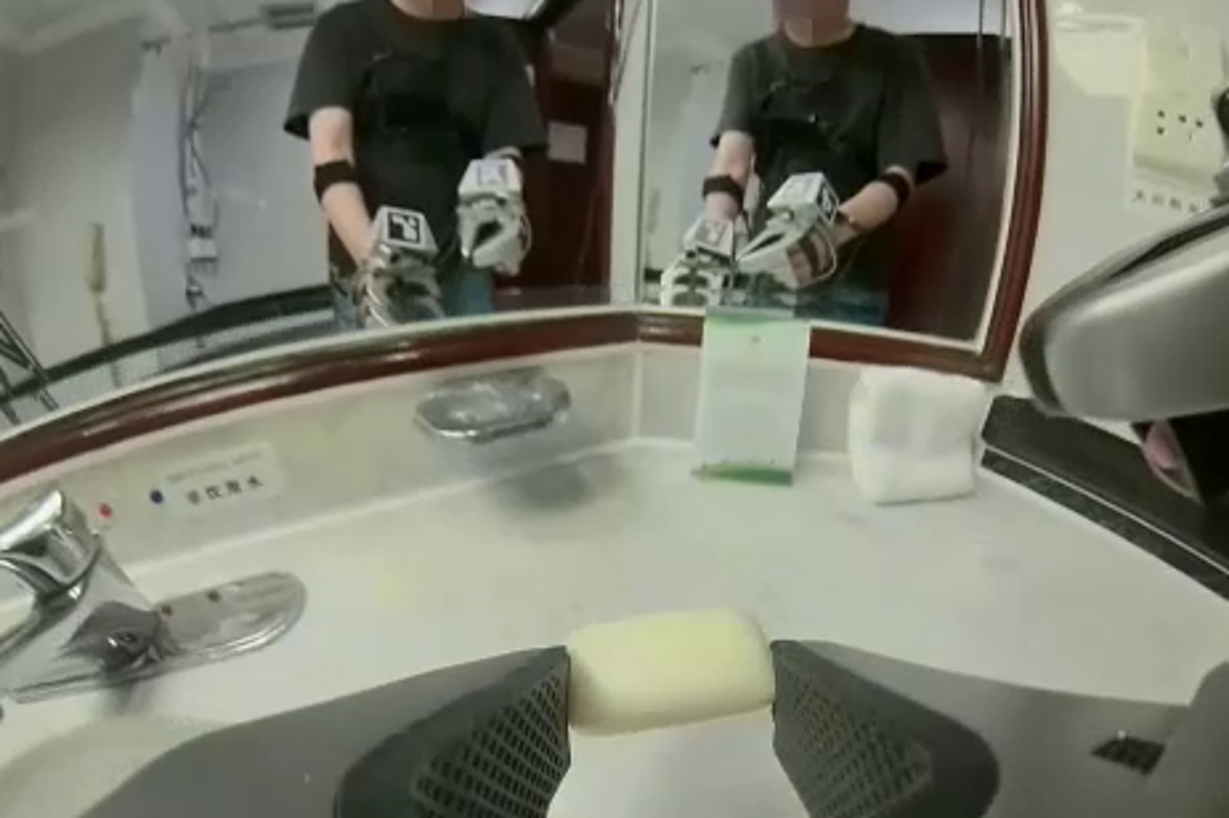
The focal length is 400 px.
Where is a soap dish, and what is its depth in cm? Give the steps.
Position in the image: (489, 405)
Opposite edges: (419, 416), (568, 395)
Size in pixels = sqrt((568 - 419)^2 + (416 - 395)^2) = 150 px
Actual size: about 10.7 cm
Depth = focal length * actual size / size in pixels = 400 * 10.7 / 150 = 28.5 cm
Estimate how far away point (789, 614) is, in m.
0.222
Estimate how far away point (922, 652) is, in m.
0.194
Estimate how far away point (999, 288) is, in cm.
31.5
